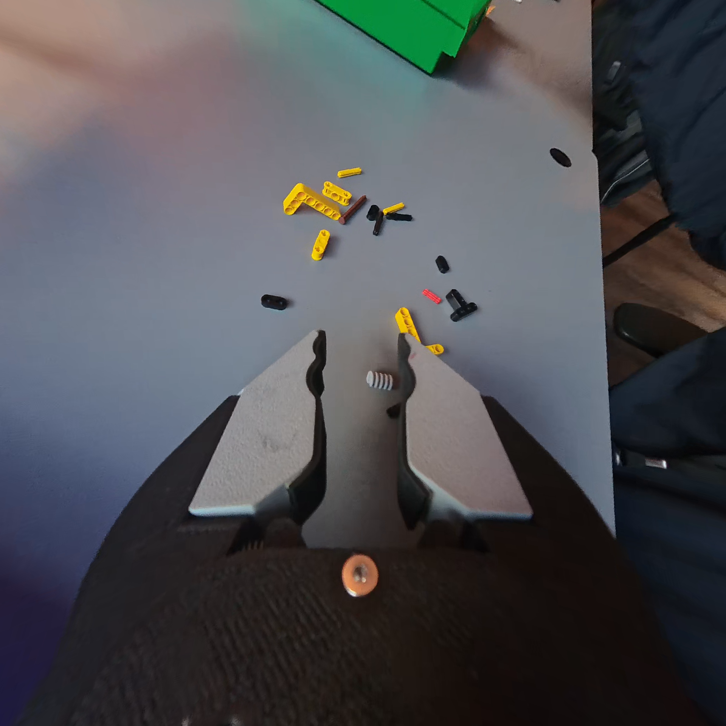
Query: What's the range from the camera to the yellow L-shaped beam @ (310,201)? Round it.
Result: 22 centimeters from the camera.
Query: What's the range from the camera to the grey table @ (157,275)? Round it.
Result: 18 centimeters from the camera.
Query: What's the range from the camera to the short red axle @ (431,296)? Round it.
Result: 24 centimeters from the camera.
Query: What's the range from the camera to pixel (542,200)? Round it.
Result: 35 centimeters from the camera.
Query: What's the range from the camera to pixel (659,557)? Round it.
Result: 24 centimeters from the camera.
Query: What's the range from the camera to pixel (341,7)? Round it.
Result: 36 centimeters from the camera.
